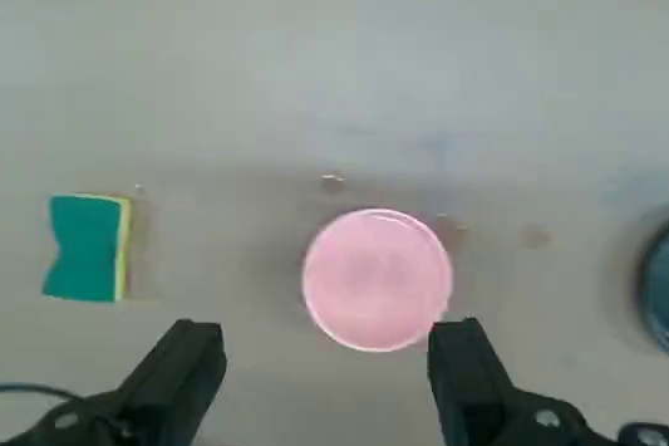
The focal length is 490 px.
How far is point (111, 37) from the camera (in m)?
0.474
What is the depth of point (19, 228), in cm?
49.4
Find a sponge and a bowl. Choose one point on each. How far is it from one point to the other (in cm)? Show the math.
Sponge: at (88, 246), depth: about 47.3 cm
Bowl: at (375, 278), depth: about 47.7 cm
Offset across the image: about 28.3 cm
Depth offset = 47.7 - 47.3 = 0.4 cm
Straight-line distance = sqrt(offset across the image^2 + depth offset^2) = sqrt(28.3^2 + 0.4^2) = 28.3 cm
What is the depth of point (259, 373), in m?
0.510
